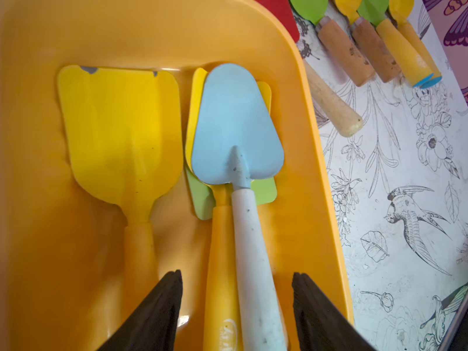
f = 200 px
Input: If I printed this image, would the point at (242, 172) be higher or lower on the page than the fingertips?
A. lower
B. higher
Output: B
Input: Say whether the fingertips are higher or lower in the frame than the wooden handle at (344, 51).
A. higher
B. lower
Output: B
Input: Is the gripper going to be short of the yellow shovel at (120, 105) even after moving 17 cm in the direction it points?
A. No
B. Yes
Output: A
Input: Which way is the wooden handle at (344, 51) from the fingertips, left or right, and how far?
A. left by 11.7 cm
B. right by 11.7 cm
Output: B
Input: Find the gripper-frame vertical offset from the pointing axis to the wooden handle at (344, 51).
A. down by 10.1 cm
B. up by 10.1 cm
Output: B
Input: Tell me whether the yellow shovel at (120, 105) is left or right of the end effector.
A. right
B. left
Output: B
